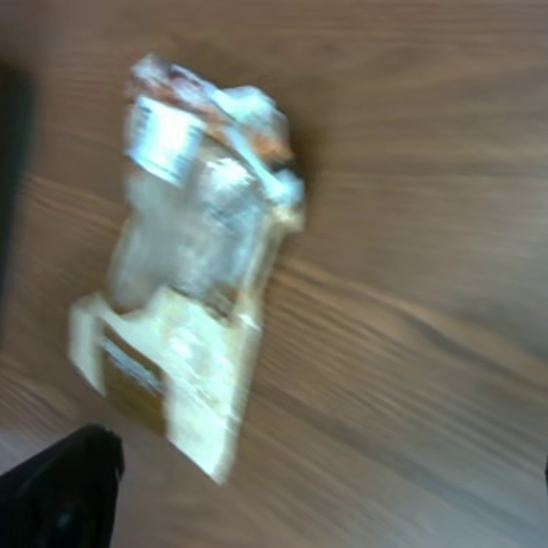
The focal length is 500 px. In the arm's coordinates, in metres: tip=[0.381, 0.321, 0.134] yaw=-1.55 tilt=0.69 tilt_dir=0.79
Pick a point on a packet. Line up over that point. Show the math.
Packet: at (168, 328)
Where the gripper would land: (505, 365)
Gap right in the image ≈ -0.183 m
Gap up in the image ≈ 0.010 m
Image right, in the arm's axes = (cos(yaw), sin(yaw)) = (cos(-1.55), sin(-1.55)) = (0.021, -1.000)
Image up, in the arm's axes = (-sin(yaw), cos(yaw)) = (1.000, 0.021)
Move = gap right × image right + gap up × image up = -0.183 × (0.021, -1.000) + 0.010 × (1.000, 0.021) = (0.006, 0.183) m
Goal = tip + move = (0.381, 0.321) + (0.006, 0.183) = (0.387, 0.504) m
Distance to move = √(0.006² + 0.183²) = 0.183 m
Lined up already (within 0.02 m)? 0.183 ≥ 0.02, so no
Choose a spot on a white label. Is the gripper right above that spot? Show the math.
White label: at (168, 134)
Where the gripper would land: (505, 365)
Gap right in the image ≈ -0.183 m
Gap up in the image ≈ 0.122 m
Image right, in the arm's axes = (cos(yaw), sin(yaw)) = (cos(-1.55), sin(-1.55)) = (0.021, -1.000)
Image up, in the arm's axes = (-sin(yaw), cos(yaw)) = (1.000, 0.021)
Move = gap right × image right + gap up × image up = -0.183 × (0.021, -1.000) + 0.122 × (1.000, 0.021) = (0.118, 0.186) m
Goal = tip + move = (0.381, 0.321) + (0.118, 0.186) = (0.499, 0.507) m
Distance to move = √(0.118² + 0.186²) = 0.220 m
Lined up (within 0.02 m)? 0.220 ≥ 0.02, so no
